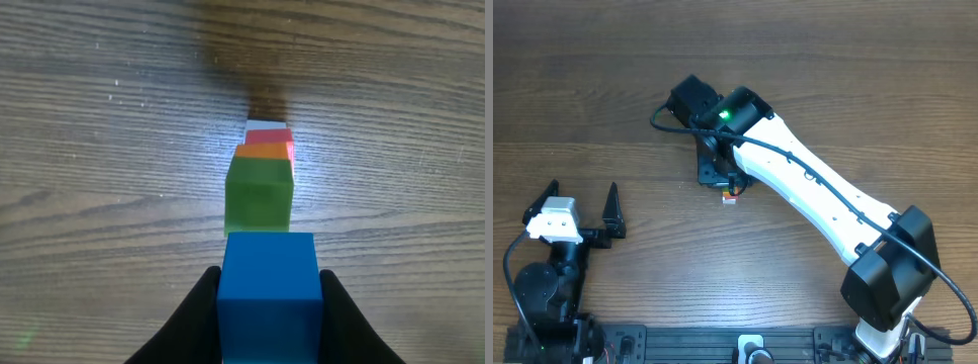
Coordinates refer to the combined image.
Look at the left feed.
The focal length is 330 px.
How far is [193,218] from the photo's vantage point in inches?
9.94

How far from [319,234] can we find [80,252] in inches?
7.46

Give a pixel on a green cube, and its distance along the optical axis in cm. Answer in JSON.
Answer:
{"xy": [259, 197], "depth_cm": 13.2}

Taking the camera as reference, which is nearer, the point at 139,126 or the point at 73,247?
the point at 139,126

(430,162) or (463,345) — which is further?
(463,345)

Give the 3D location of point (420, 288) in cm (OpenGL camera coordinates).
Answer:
(14.9, -8.9, -26.3)

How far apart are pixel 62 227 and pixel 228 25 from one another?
19.4cm

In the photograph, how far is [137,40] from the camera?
0.207 m

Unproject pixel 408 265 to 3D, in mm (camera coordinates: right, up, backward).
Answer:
(134, -67, -255)

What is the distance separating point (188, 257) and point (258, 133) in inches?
5.00

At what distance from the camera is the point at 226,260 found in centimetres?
8.8

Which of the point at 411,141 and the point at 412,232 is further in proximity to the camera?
the point at 412,232

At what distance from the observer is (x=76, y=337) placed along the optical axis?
1.014 ft

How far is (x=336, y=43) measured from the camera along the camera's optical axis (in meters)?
0.198

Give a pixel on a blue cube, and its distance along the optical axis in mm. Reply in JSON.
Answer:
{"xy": [270, 283], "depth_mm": 80}

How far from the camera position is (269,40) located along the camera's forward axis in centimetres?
20.1

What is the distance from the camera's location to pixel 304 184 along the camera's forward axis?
0.235 meters

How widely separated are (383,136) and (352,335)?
18.3 cm

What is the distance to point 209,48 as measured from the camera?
206mm
